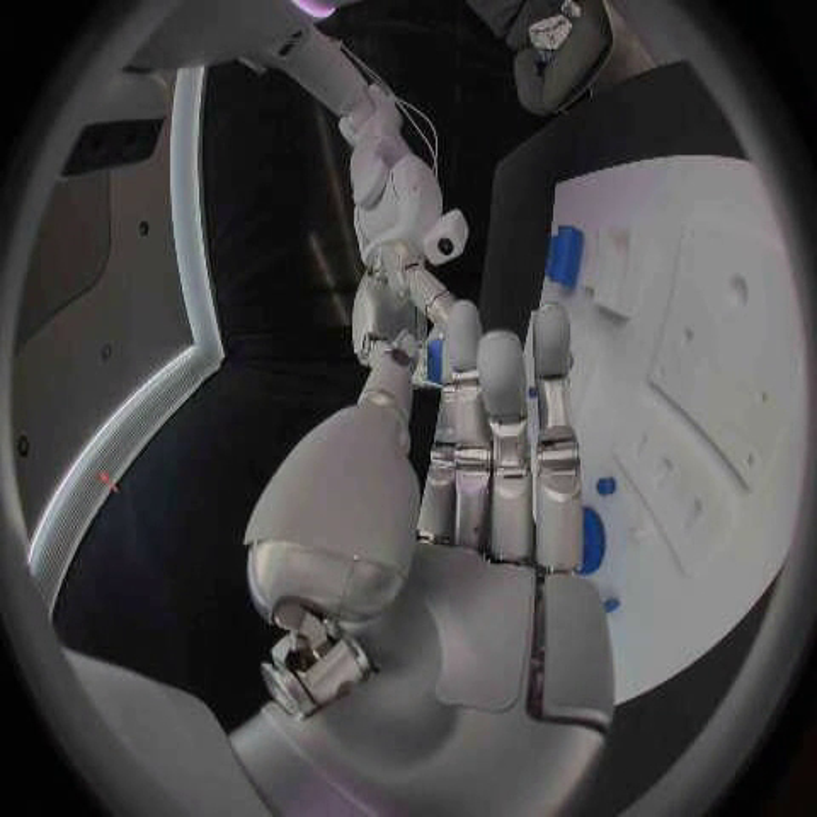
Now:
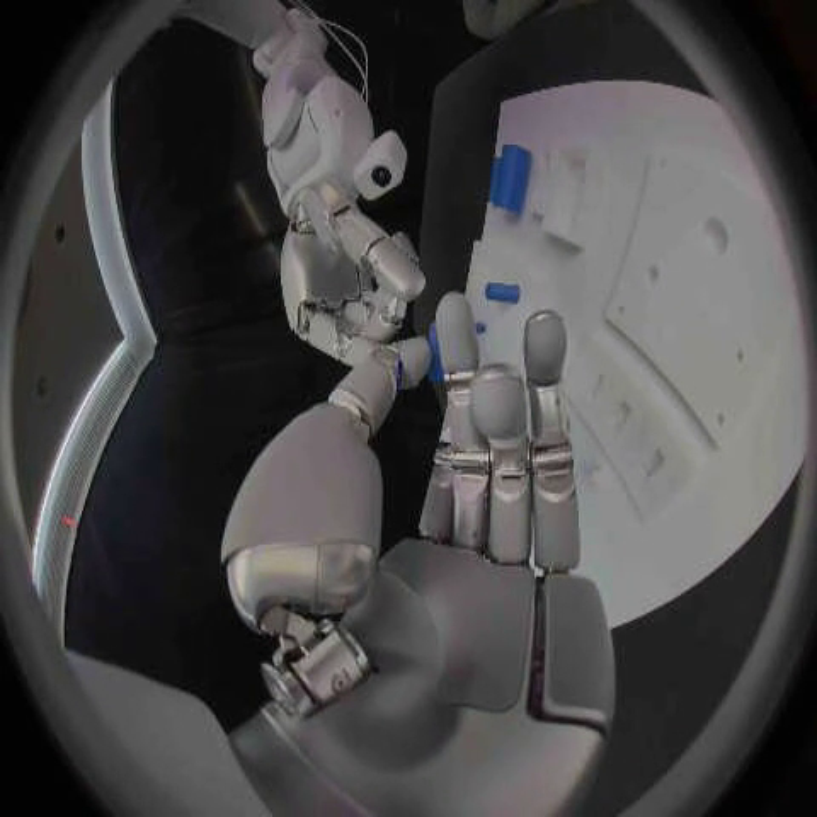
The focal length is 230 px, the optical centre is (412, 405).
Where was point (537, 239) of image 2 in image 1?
[588, 311]
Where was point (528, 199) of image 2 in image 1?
[581, 275]
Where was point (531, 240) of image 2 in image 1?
[584, 312]
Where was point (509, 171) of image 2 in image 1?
[564, 249]
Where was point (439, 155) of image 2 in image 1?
[499, 230]
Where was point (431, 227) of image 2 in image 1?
[490, 297]
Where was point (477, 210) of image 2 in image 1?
[534, 283]
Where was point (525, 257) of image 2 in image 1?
[577, 328]
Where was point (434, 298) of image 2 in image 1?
hidden
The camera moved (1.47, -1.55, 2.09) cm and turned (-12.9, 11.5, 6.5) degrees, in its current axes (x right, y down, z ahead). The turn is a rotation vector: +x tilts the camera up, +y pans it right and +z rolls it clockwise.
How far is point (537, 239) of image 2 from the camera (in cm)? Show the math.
Same point in image 1: (588, 311)
Lens distortion: too large to triangulate
Depth by eye: about 19.3 cm
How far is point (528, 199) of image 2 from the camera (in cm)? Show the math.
Same point in image 1: (581, 275)
Lens distortion: too large to triangulate
Depth by eye: about 18.8 cm
